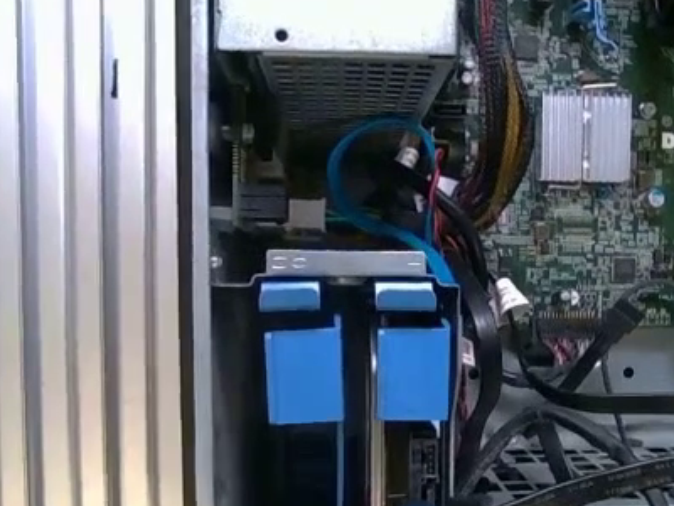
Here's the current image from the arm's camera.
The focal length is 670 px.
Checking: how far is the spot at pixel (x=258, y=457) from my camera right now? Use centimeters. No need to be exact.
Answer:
28 cm.
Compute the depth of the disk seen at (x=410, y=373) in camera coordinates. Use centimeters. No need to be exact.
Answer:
18 cm.
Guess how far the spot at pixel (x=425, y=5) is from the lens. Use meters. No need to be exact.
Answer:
0.18 m.
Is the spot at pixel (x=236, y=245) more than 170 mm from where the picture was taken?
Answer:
Yes.
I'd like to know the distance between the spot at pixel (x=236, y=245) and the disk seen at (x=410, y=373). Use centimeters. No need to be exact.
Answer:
7 cm.
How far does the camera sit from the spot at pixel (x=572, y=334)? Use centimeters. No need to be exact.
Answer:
31 cm.
